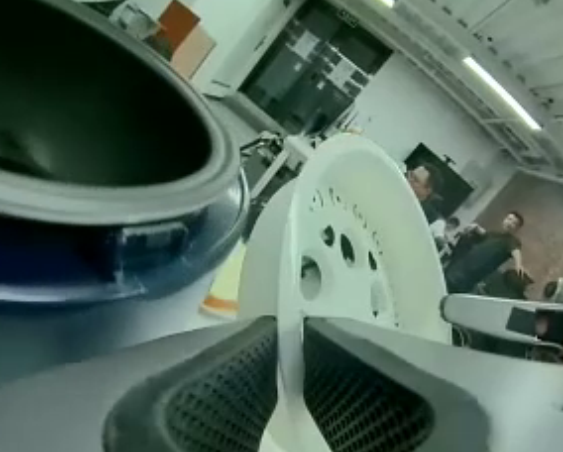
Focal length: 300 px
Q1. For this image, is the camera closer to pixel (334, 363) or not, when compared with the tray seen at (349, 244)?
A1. Yes.

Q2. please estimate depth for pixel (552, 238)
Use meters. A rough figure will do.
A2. Approx. 2.91 m.

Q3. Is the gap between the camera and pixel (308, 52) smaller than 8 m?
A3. Yes.

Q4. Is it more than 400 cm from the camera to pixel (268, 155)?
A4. No.

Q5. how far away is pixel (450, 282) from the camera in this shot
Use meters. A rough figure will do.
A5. Approx. 2.79 m.

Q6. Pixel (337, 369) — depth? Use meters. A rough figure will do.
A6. Approx. 0.09 m.

